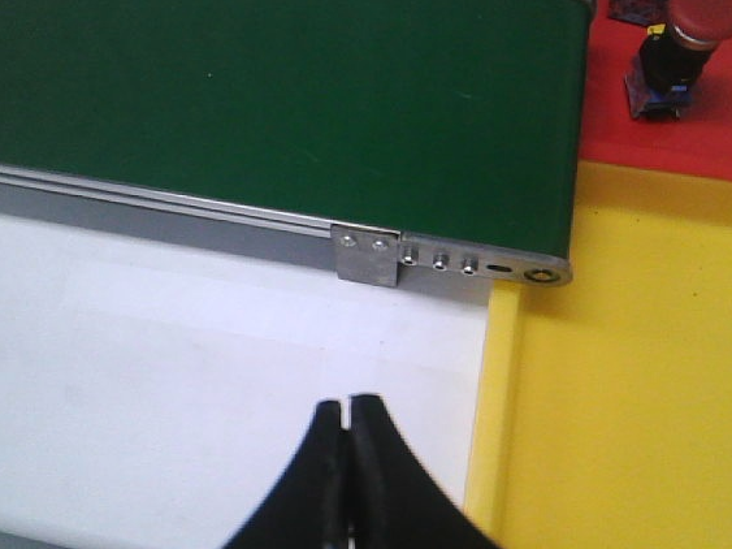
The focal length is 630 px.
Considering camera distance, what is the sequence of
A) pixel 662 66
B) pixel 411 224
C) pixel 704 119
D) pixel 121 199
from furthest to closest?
pixel 704 119, pixel 662 66, pixel 121 199, pixel 411 224

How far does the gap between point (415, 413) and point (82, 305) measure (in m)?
0.20

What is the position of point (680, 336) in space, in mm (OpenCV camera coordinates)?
(164, 32, 337)

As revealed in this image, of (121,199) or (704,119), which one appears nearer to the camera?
(121,199)

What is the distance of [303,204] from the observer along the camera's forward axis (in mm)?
301

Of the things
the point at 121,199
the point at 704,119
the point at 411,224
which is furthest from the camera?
the point at 704,119

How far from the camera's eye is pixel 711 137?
37.8 centimetres

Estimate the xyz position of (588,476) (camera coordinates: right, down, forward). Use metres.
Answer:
(0.109, 0.099, 0.316)

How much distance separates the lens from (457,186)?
0.984 feet

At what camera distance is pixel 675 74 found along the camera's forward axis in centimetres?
34.9

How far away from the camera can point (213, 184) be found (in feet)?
1.01

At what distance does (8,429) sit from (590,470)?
0.30m

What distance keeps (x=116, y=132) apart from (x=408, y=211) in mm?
153

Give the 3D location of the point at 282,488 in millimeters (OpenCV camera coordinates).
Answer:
(-11, 28, 83)

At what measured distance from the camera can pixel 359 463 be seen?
0.09m

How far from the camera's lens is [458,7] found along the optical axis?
1.096 feet

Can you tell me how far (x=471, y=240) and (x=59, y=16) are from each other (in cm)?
25.3

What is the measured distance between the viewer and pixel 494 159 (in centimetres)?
30.4

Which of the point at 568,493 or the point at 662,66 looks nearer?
the point at 568,493

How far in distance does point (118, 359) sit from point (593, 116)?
31.0 cm

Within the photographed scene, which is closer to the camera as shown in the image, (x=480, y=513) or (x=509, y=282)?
(x=480, y=513)

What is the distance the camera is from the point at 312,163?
30.8cm

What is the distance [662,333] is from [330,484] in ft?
0.98
